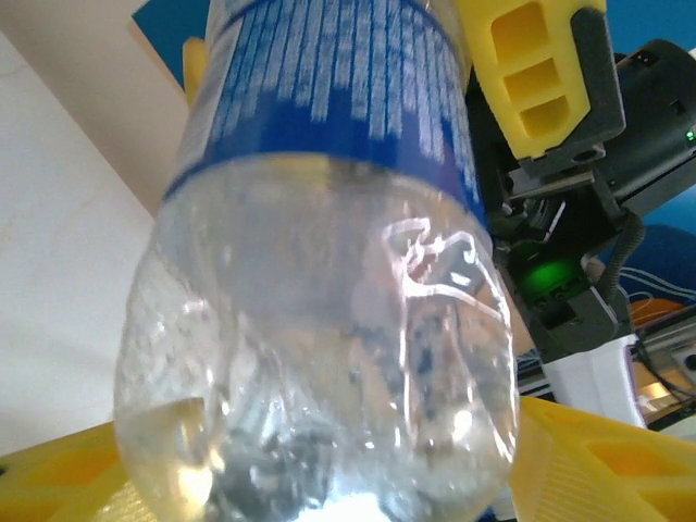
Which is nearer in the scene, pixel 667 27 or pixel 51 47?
pixel 667 27

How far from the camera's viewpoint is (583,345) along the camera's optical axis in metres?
0.249

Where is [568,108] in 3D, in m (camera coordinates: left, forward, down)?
(-0.051, 0.098, -0.035)

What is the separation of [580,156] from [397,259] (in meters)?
0.090

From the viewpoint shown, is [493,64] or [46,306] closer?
[493,64]

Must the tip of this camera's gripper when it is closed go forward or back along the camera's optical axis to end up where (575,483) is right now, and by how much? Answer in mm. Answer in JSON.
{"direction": "back", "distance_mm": 29}

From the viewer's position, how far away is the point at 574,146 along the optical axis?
107mm

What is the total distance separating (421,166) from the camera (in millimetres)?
56

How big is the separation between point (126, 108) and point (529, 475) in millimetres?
686

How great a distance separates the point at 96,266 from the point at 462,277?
1.730 feet

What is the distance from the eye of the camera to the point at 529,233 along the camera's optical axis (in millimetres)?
205

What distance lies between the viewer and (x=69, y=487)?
0.061 metres

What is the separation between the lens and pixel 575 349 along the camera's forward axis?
0.823ft

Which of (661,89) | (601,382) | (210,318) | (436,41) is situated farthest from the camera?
(601,382)

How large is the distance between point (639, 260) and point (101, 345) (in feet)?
2.386

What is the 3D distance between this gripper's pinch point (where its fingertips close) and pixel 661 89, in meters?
0.192

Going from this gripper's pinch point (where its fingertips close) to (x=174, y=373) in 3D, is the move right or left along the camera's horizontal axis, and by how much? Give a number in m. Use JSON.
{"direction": "left", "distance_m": 0.023}

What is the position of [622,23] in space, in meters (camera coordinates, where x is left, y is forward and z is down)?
(-0.333, 0.514, -0.288)

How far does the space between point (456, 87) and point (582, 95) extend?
0.040 metres

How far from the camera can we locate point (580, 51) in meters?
0.088

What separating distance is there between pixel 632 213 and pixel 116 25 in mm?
645

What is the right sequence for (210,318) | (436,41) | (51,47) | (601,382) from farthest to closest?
1. (51,47)
2. (601,382)
3. (436,41)
4. (210,318)

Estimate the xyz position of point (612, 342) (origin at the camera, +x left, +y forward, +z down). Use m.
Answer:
(-0.170, 0.273, 0.053)

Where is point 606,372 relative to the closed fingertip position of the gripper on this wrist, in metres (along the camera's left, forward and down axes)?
(-0.175, 0.197, 0.042)

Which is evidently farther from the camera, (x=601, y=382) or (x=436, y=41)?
(x=601, y=382)

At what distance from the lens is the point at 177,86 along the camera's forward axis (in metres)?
0.593

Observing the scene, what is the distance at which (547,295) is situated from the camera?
0.777 ft
